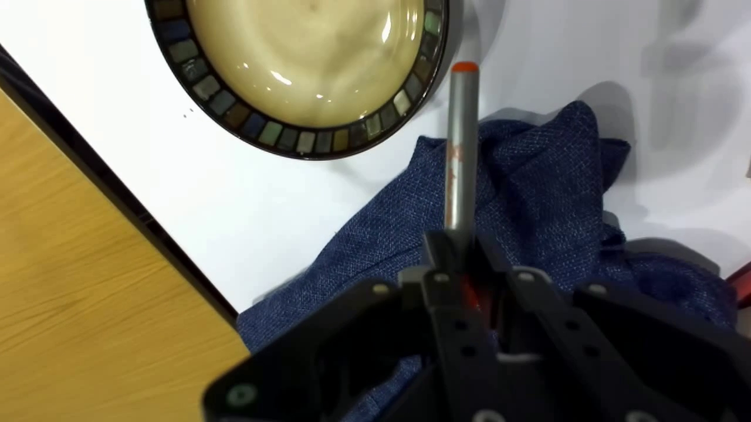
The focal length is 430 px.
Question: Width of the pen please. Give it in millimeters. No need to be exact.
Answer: 11 millimetres.

